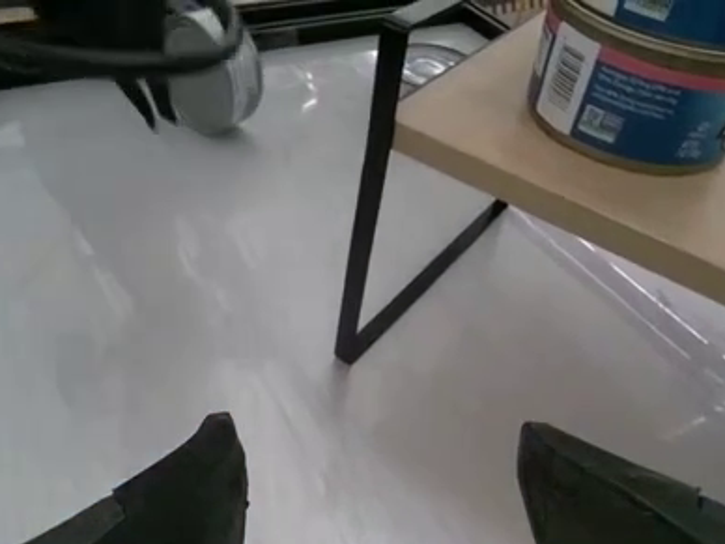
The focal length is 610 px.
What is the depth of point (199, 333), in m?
0.353
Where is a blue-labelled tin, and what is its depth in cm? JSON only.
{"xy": [647, 101], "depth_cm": 19.9}
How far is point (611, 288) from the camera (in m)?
0.404
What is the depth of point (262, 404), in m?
0.322
